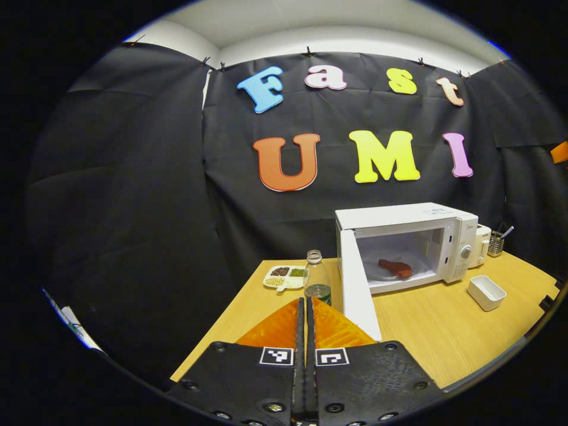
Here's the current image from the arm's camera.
What is the distance between the camera and the worktop at (443, 331) in centimetres?
Answer:
About 22.1 centimetres.
Find the real distance, not the image one, between the food at (396, 268) and the worktop at (443, 331). (Unit: centimetres)
Answer:
About 27.7 centimetres.
From where this photo was taken, how far away is the spot at (393, 84) in centimetres?
Answer:
About 69.6 centimetres.
How far off is the food at (396, 268) from whoever took this picture in centimetres?
Answer:
About 47.3 centimetres.
Based on this photo, what's the distance between the microwave oven at (407, 245) and the spot at (213, 248) in centimetres?
Answer:
About 84.0 centimetres.
The spot at (406, 93) vs the microwave oven at (407, 245): is the first one farther from the camera?
Answer:
Yes.
how much further back is the spot at (216, 139) compared to the spot at (177, 262)
(Unit: centimetres)
Answer:
About 15.4 centimetres.
